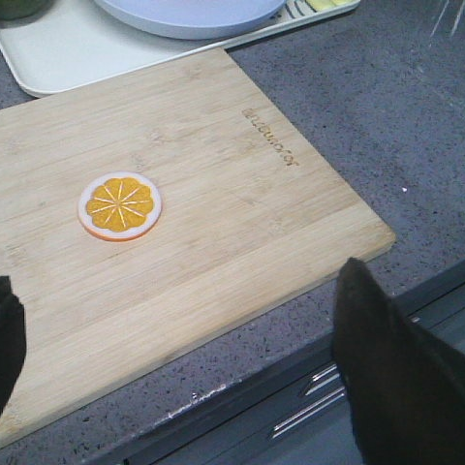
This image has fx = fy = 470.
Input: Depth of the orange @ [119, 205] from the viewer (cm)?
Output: Somewhere near 32.7 centimeters.
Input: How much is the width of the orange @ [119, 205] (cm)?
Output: About 5.6 centimeters, judging by the image.
